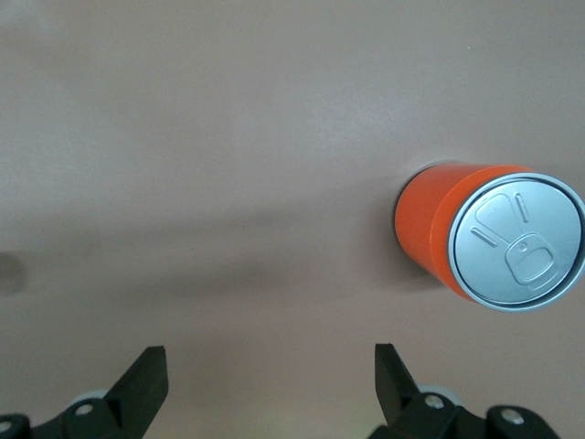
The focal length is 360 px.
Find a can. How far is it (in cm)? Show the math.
Position in the image: (496, 230)
Edges: (488, 307), (491, 166)
Size in the image = sqrt((491 - 488)^2 + (307 - 166)^2) = 141 px
True size: about 16.9 cm
Depth = focal length * true size / size in the image = 360 * 16.9 / 141 = 43.1 cm
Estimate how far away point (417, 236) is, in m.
0.500
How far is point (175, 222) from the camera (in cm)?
61.2
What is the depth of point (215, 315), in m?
0.642
